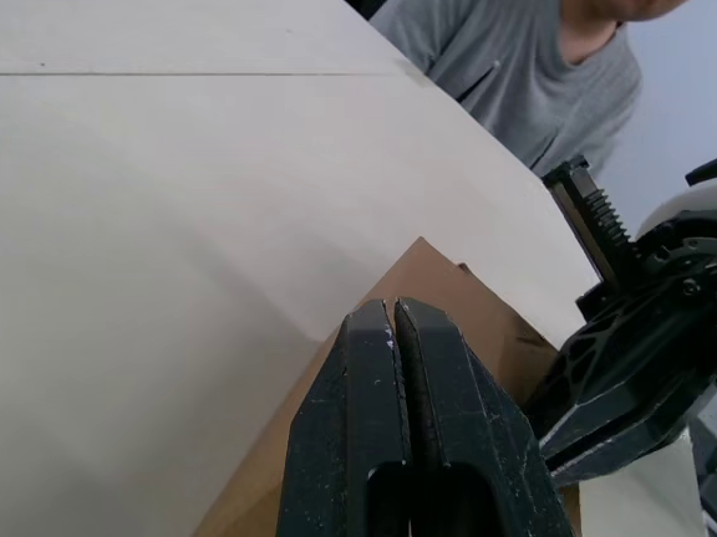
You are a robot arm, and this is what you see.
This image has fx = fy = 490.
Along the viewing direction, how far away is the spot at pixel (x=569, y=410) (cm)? Depth: 10.3 cm.
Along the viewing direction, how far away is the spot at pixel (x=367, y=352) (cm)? Depth: 7.3 cm.
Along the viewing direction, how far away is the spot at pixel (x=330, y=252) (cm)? Depth: 24.3 cm.
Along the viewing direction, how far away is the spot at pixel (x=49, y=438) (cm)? Depth: 11.8 cm.
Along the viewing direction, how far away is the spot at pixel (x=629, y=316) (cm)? Depth: 12.5 cm.
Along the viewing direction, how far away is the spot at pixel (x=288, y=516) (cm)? Depth: 5.4 cm.
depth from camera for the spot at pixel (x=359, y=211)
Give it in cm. The camera is 28.7 cm from the spot at pixel (x=359, y=211).
